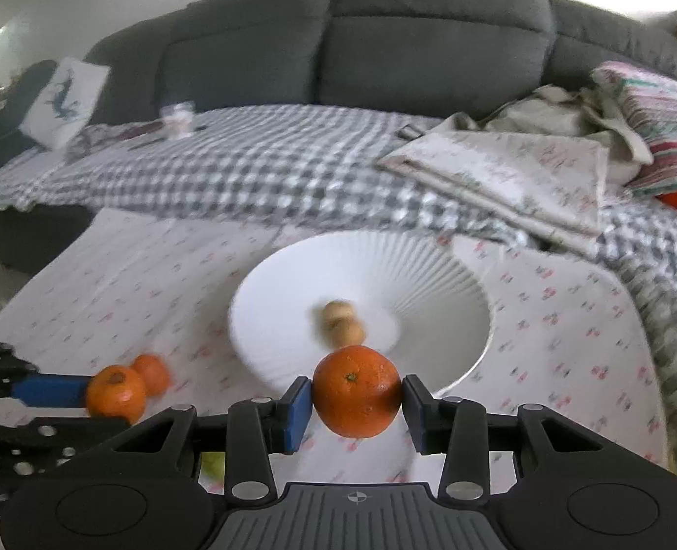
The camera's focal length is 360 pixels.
estimated 3D distance, the surface at (298, 90) to the white ribbed plate at (436, 271) (millimeters) = 796
depth of the surface at (280, 165) (millimeters) = 512
far object the surface at (241, 84) vs the surface at (349, 270) = surface at (241, 84)
est. distance the surface at (164, 456) to the surface at (557, 326) (millimeters) = 333
which nearer the surface at (164, 456) vs the white ribbed plate at (436, 271) = surface at (164, 456)
measured depth of the surface at (557, 326) (millimeters) = 294
the surface at (298, 90) or the surface at (621, 227) in front = surface at (621, 227)
